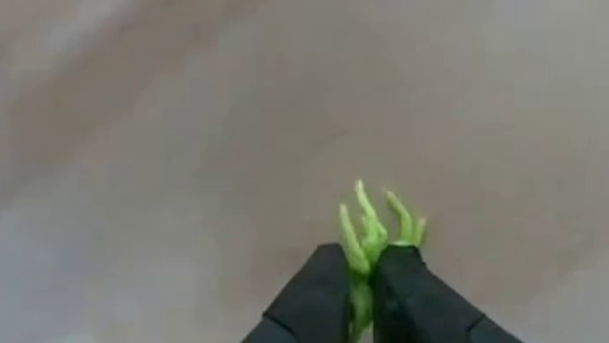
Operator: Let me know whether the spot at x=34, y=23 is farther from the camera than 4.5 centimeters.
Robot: yes
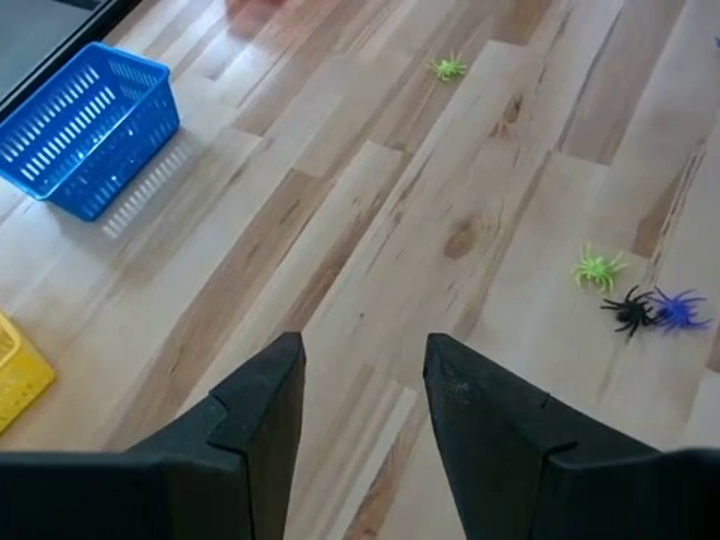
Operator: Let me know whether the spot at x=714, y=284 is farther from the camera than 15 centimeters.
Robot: yes
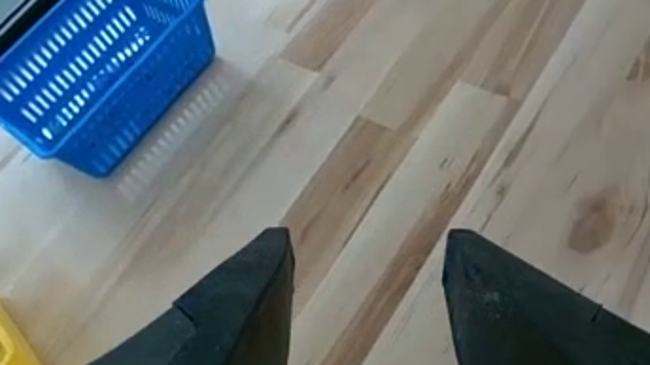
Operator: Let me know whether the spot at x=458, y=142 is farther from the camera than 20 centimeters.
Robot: yes
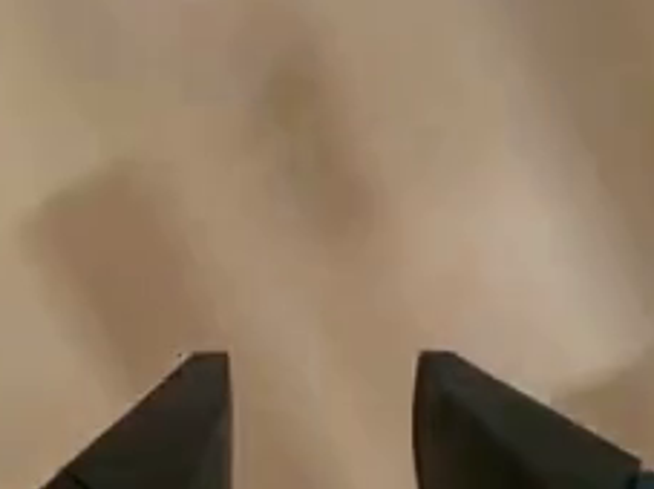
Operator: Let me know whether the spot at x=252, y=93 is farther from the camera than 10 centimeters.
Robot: yes
